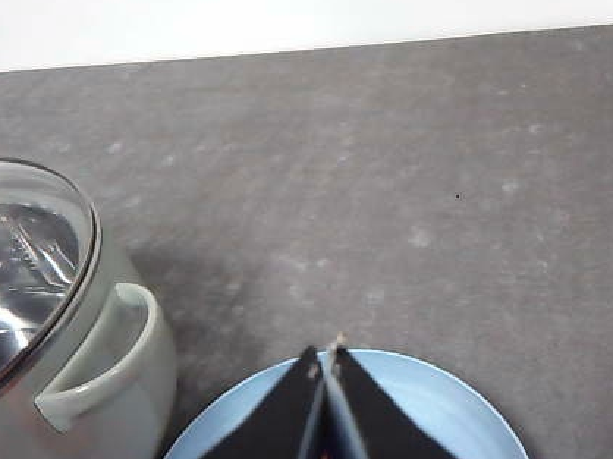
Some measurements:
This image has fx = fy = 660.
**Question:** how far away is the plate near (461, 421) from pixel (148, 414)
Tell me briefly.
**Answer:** The straight-line distance between pixel (148, 414) and the plate near (461, 421) is 16.6 centimetres.

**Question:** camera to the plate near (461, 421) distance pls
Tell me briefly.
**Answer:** From the lens, the plate near (461, 421) is about 35.6 centimetres away.

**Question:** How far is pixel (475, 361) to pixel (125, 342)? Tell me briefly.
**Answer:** The direct distance between pixel (475, 361) and pixel (125, 342) works out to 20.4 centimetres.

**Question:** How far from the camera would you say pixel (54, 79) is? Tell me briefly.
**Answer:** Relative to the camera, pixel (54, 79) sits at a depth of 88.8 centimetres.

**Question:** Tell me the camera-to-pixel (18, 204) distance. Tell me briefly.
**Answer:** Pixel (18, 204) has a depth from the camera of 42.0 centimetres.

